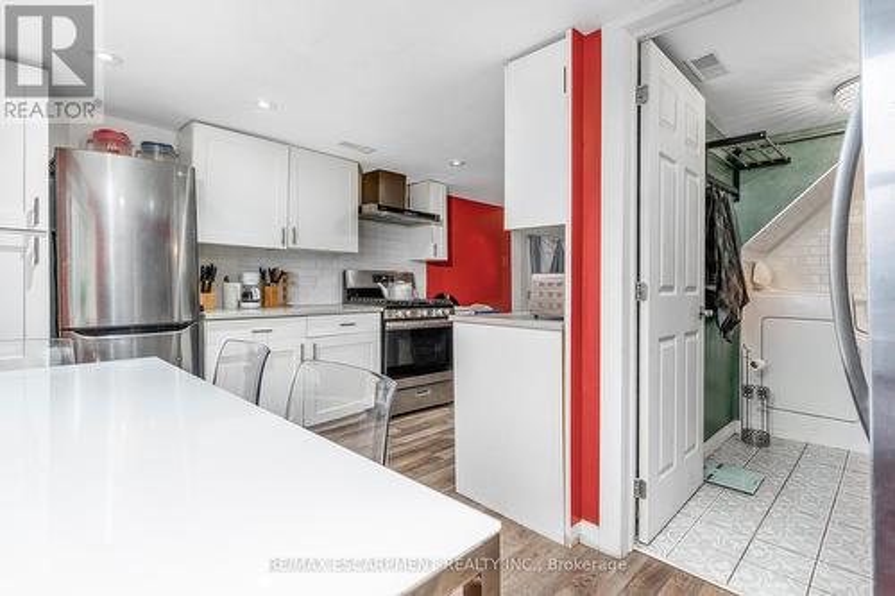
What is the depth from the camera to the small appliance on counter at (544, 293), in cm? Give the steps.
Opposite edges: (547, 273), (547, 318)
Physical size across the line of sight ≈ 20.5 cm
Size in the image = 318 - 273 = 45 px
Focal length ≈ 440 px
Depth = focal length × physical size / size in the image = 440 × 20.5 / 45 = 200.4 cm
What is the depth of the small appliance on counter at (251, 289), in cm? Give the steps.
Opposite edges: (251, 271), (251, 308)
Physical size across the line of sight ≈ 27.9 cm
Size in the image = 308 - 271 = 37 px
Depth = focal length × physical size / size in the image = 440 × 27.9 / 37 = 331.8 cm
